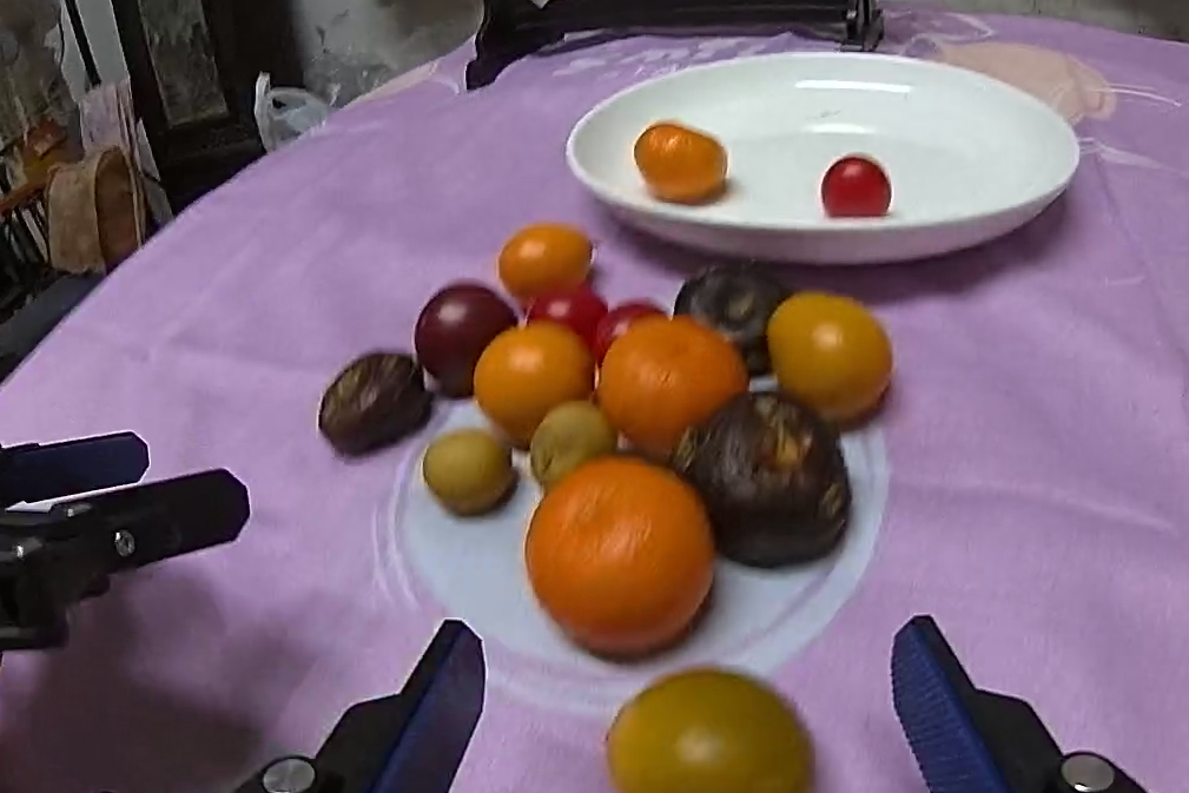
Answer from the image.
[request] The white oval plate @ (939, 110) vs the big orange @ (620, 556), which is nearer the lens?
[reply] I'd say the big orange.
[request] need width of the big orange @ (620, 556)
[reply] Close to 46 millimeters.
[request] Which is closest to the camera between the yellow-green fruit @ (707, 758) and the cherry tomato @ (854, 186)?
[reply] The yellow-green fruit is closer to the camera.
